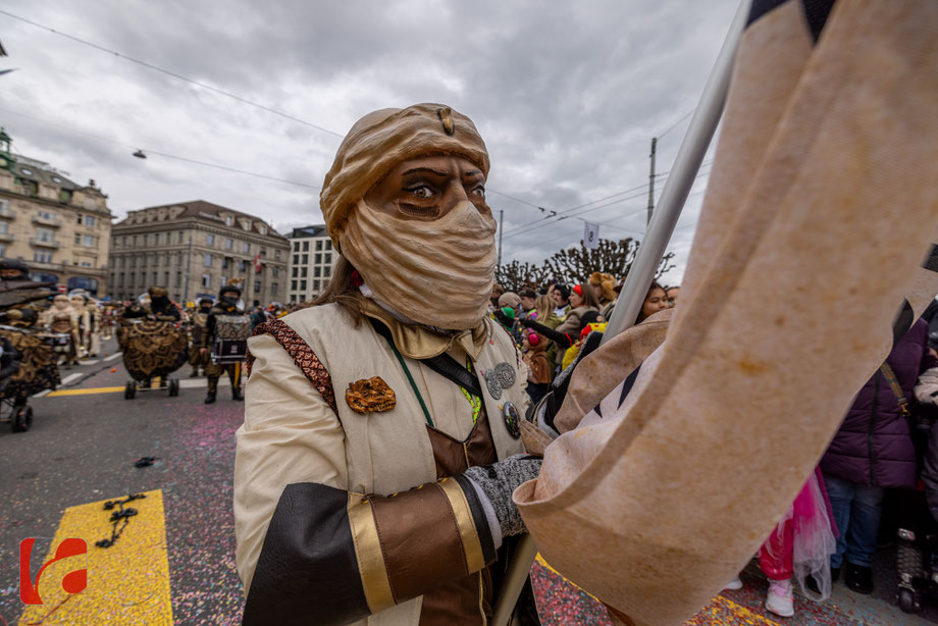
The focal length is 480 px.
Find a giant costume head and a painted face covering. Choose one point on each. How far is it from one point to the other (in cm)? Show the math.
Giant costume head: at (415, 212), depth: about 88.5 cm
Painted face covering: at (426, 263), depth: about 84.4 cm
Offset in the image plane: about 10.2 cm
Depth offset = 88.5 - 84.4 = 4.1 cm
Distance = sqrt(offset in the image plane^2 + depth offset^2) = sqrt(10.2^2 + 4.1^2) = 11.0 cm
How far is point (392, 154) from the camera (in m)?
0.87
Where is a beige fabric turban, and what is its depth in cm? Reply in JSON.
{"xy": [391, 150], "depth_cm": 87.3}
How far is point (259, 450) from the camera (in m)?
0.71
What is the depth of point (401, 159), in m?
0.87
